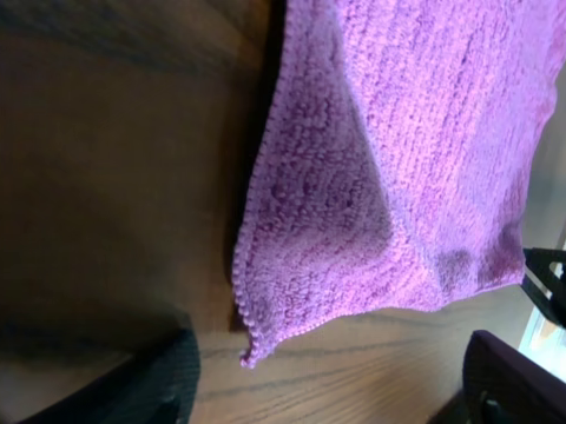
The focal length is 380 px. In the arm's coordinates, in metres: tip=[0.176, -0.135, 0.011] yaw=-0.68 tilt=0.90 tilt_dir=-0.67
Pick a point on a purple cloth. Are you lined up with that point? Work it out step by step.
Purple cloth: pixel (414, 100)
Going straight down, the gripper lands at: (268, 314)
Offset right in the picture ≈ 0.085 m
Offset up in the picture ≈ 0.047 m
Picture right, in the arm's axes = (cos(yaw), sin(yaw)) = (cos(-0.68), sin(-0.68)) = (0.778, -0.629)
Picture up, in the arm's axes = (-sin(yaw), cos(yaw)) = (0.629, 0.778)
Move = offset right × picture right + offset up × picture up = 0.085 × (0.778, -0.629) + 0.047 × (0.629, 0.778) = (0.096, -0.017) m
Goal = tip + move = (0.176, -0.135) + (0.096, -0.017) = (0.272, -0.152) m
Length of the move = √(0.096² + (-0.017)²) = 0.097 m
Lined up (within 0.02 m)? 0.097 ≥ 0.02, so no
